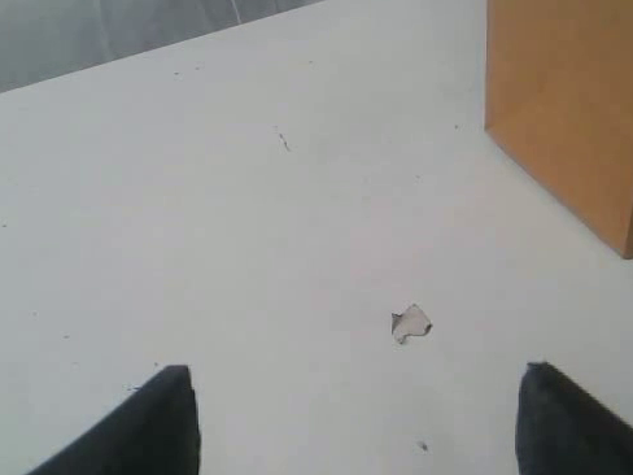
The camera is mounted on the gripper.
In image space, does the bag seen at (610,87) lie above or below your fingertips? In the 2D image, the bag seen at (610,87) is above the fingertips.
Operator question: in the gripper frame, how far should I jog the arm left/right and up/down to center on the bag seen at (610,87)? Aligning the claw with the bag seen at (610,87) in the tool frame takes 11.8 cm right and 3.4 cm up.
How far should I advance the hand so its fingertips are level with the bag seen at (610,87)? In the gripper's forward direction, the gap from the tips to the bag seen at (610,87) measures 20.0 cm.
